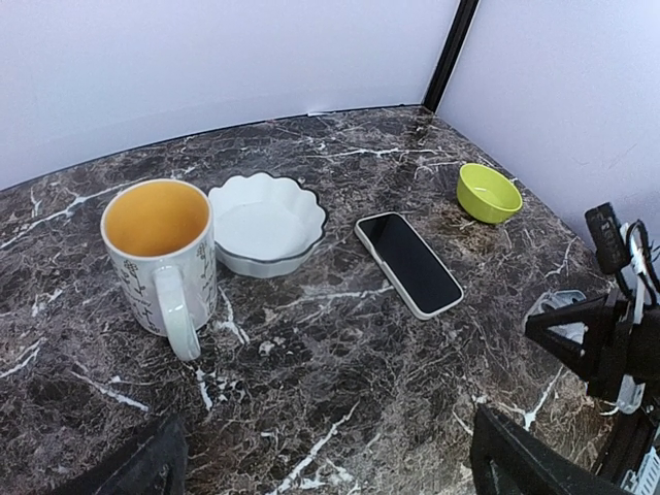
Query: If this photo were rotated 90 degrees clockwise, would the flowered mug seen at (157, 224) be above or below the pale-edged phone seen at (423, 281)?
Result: Above
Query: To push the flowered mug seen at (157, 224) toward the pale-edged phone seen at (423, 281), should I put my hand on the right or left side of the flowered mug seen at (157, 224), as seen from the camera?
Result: Left
